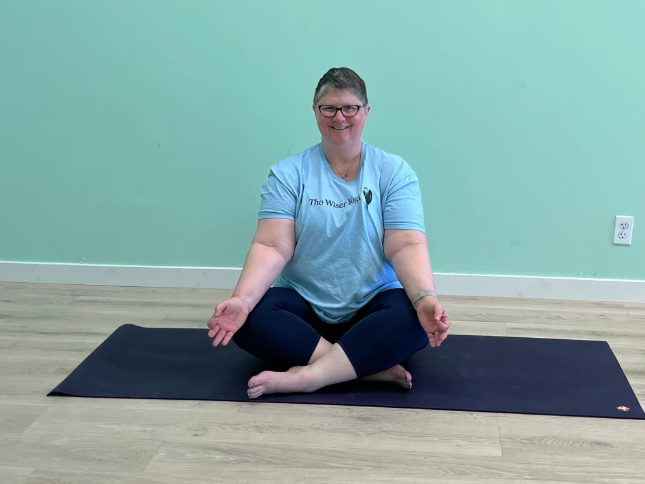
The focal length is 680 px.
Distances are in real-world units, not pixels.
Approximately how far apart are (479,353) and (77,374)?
122cm

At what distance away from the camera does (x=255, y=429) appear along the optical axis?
1675mm

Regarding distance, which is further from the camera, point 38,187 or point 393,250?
point 38,187

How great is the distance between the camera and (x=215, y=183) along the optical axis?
2.77 meters

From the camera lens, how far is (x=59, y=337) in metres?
2.31

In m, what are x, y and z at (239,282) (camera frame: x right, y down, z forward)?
(-0.23, 0.11, 1.92)

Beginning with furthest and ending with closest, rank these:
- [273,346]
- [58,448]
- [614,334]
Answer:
[614,334]
[273,346]
[58,448]

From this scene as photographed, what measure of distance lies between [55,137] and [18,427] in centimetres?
147

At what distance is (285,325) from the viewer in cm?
189

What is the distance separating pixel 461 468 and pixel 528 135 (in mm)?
1503

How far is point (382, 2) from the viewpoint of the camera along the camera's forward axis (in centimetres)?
253

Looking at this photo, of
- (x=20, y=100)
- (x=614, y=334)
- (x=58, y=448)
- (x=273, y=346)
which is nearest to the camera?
(x=58, y=448)

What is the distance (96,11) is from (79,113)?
1.33 feet

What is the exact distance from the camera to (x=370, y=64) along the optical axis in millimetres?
2593

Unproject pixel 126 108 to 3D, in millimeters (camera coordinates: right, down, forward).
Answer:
(-787, -537, 2745)

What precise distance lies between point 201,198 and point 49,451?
4.55ft

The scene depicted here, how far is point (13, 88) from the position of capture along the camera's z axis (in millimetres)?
2793

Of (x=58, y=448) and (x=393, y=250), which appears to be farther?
(x=393, y=250)

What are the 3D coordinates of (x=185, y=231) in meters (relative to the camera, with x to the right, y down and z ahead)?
(-0.57, -0.04, 2.84)

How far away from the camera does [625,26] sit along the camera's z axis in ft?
8.09

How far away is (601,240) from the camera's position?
2647mm

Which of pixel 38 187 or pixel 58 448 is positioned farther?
pixel 38 187

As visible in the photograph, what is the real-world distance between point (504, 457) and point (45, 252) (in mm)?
2151
